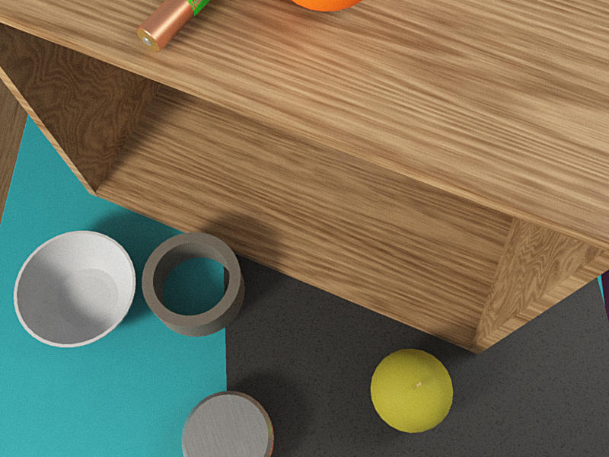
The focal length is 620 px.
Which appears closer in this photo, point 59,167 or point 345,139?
point 345,139

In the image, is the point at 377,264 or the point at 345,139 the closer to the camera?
the point at 345,139

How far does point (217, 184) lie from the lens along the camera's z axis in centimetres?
69.0

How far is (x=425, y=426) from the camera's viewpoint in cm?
55.8

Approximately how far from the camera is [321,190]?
0.69m

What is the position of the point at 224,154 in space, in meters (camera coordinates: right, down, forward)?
(-0.091, -0.084, 0.704)

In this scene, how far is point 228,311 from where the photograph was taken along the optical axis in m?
0.61

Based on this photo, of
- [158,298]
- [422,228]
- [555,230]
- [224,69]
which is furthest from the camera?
[422,228]

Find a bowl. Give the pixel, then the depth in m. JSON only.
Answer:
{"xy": [74, 289], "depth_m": 0.653}

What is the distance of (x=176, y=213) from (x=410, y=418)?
1.069ft

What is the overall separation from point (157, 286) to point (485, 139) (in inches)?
15.35

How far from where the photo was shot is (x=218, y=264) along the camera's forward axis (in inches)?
26.30

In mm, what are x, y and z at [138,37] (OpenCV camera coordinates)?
(-104, -119, 386)

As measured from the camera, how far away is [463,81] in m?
0.38

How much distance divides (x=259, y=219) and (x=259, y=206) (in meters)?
0.02

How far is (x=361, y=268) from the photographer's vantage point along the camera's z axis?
2.148ft

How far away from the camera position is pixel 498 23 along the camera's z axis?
391mm
